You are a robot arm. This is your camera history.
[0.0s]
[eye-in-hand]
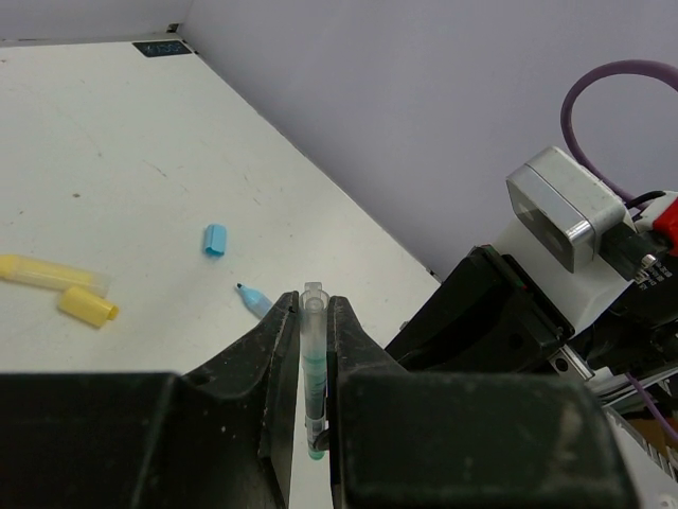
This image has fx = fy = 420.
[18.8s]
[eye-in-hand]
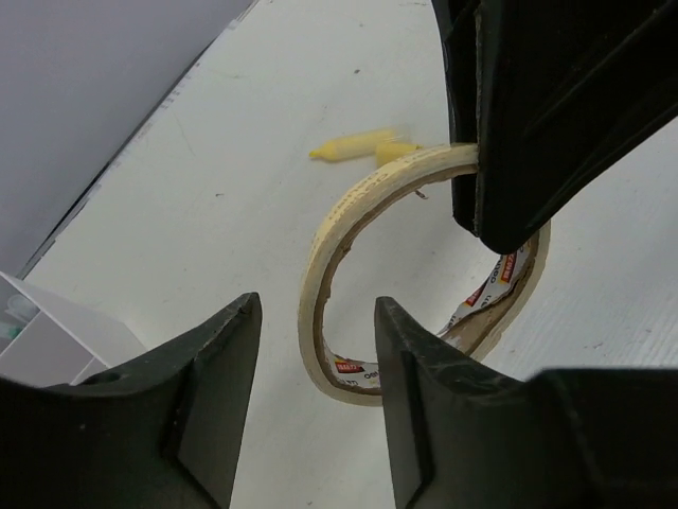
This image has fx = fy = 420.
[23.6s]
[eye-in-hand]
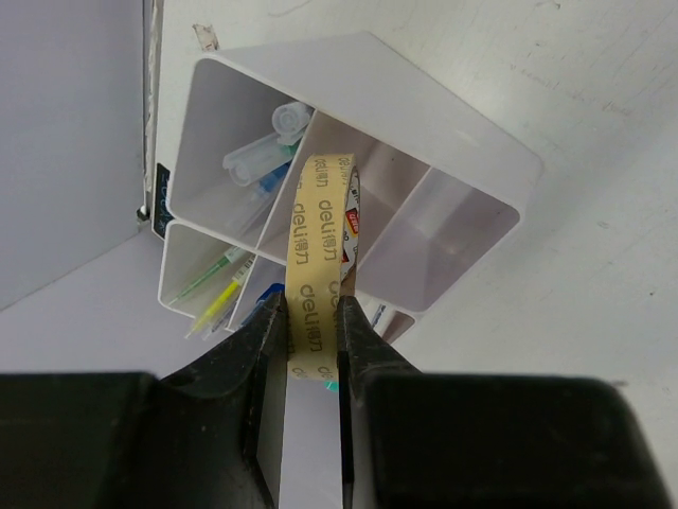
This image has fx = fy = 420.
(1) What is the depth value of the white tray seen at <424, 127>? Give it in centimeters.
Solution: 19.5 cm
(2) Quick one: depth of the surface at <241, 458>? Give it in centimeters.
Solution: 5.1 cm
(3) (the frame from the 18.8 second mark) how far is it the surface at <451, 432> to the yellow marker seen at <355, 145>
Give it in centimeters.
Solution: 38.2 cm
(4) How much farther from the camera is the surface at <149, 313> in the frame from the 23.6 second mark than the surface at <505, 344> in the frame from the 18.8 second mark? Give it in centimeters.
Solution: 19.3 cm
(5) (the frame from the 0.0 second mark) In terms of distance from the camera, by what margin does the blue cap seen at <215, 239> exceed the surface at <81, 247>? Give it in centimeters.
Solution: 8.6 cm
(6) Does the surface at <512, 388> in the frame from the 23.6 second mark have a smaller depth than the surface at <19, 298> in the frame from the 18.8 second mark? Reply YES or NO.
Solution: YES
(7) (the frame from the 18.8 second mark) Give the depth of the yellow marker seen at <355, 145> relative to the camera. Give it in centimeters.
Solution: 41.1 cm
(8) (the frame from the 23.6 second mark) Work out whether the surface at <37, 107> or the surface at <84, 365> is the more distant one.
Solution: The surface at <84, 365>
